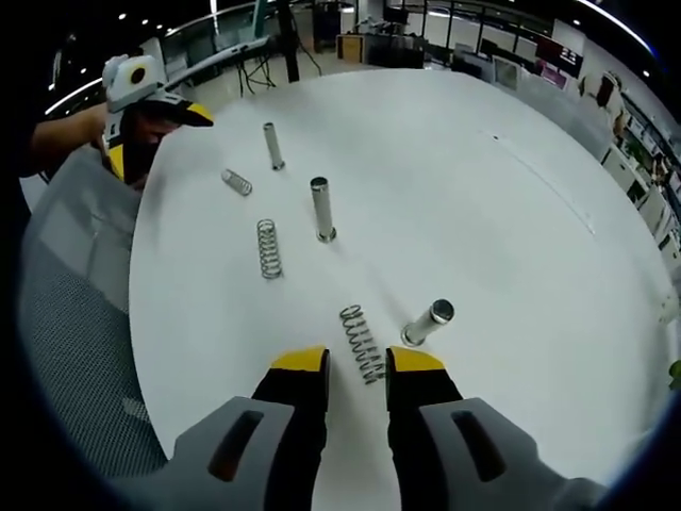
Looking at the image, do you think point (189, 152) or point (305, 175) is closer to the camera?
point (305, 175)

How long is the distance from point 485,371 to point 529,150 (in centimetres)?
41.8

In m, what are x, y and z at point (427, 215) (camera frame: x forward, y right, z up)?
(0.196, 0.071, 0.033)

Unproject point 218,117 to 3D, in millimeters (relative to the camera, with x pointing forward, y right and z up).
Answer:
(385, -303, 308)

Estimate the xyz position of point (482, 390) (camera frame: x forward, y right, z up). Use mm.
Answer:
(112, 90, -94)

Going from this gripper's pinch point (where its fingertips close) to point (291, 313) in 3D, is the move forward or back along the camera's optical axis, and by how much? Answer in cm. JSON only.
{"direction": "forward", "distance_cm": 2.2}

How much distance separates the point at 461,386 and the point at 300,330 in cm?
11.5

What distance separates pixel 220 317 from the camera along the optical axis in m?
0.144

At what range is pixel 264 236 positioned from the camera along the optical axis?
0.185 meters

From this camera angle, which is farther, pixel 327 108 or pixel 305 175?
pixel 327 108

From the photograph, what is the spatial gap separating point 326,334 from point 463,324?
0.096 metres

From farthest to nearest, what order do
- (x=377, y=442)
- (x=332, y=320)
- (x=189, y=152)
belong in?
1. (x=189, y=152)
2. (x=332, y=320)
3. (x=377, y=442)

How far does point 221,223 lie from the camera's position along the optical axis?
7.74 inches

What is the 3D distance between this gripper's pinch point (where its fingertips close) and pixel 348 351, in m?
0.010

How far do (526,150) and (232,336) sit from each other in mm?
514

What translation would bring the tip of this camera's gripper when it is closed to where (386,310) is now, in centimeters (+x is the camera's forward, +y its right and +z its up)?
(2.3, 2.1, 2.2)

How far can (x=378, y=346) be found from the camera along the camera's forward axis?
0.442 ft

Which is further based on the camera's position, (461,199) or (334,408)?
(461,199)

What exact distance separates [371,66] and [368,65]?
0.098 meters

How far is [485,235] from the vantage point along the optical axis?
0.183 metres

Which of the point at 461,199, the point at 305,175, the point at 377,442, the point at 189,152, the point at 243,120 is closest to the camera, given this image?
the point at 377,442

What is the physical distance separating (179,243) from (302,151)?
18.3 centimetres

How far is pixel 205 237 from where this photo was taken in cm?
18.7

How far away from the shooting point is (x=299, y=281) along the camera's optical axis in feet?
0.530

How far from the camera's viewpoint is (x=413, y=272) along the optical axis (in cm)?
16.5

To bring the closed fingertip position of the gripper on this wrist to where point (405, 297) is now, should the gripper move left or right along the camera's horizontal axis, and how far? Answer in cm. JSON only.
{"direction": "right", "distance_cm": 3.5}

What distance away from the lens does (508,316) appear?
0.140 metres
